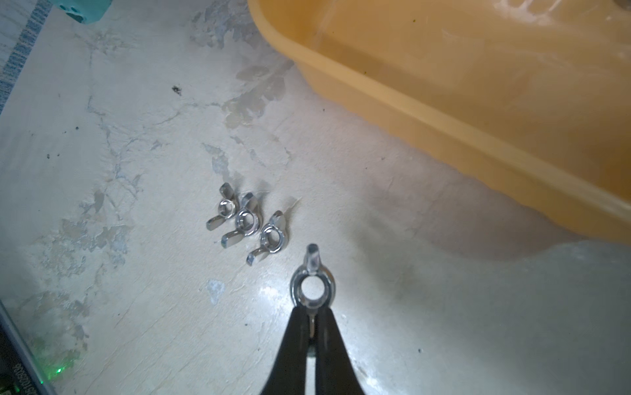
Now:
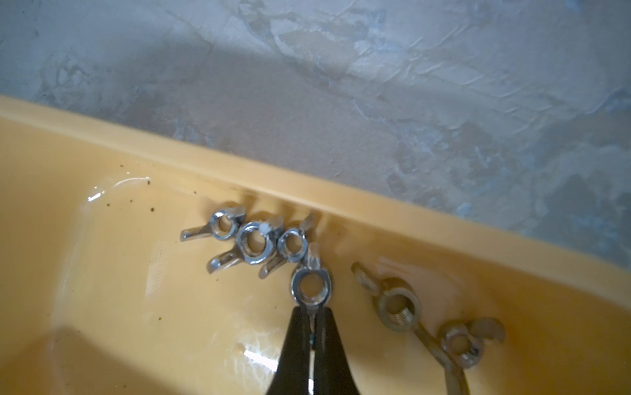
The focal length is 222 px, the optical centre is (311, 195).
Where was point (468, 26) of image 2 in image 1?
out of view
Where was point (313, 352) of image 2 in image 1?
on the gripper
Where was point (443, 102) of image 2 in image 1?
out of view
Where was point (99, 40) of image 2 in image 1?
out of view
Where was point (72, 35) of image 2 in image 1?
out of view
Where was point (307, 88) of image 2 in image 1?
out of view
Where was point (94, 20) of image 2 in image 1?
out of view
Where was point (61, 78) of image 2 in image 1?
out of view
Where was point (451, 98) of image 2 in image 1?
out of view
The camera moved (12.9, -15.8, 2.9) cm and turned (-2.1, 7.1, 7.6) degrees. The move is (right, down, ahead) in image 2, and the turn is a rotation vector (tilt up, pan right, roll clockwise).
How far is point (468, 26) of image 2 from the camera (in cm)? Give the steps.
In image 1: out of view, so can't triangulate
Estimated depth ≈ 10.8 cm
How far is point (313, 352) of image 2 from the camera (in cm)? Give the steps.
In image 1: it moves with the camera, so can't triangulate
Estimated depth ≈ 7.7 cm
